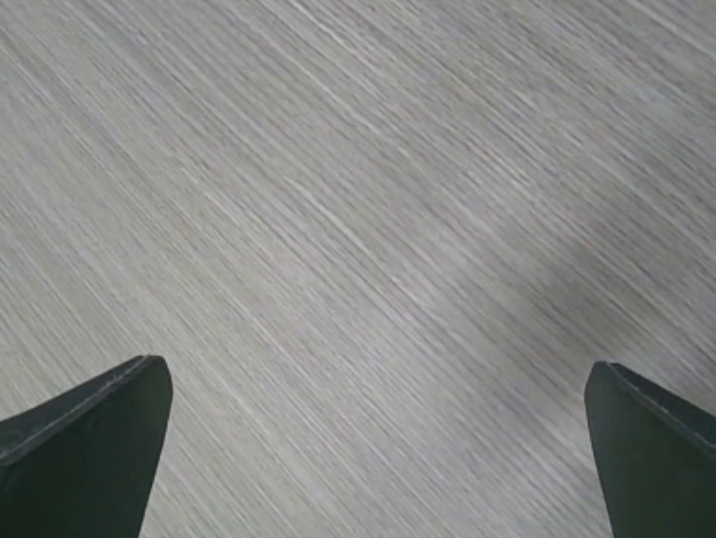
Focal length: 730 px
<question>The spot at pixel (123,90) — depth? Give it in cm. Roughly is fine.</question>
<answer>I'd estimate 32 centimetres.</answer>
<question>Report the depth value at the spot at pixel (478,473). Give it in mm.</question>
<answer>Its depth is about 249 millimetres.</answer>
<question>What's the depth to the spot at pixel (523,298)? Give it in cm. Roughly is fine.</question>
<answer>About 24 centimetres.</answer>
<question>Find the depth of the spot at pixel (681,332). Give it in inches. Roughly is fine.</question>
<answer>Around 9 inches.</answer>
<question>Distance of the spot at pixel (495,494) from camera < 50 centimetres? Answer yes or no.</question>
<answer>yes</answer>
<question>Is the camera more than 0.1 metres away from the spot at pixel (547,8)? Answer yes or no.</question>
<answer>yes</answer>
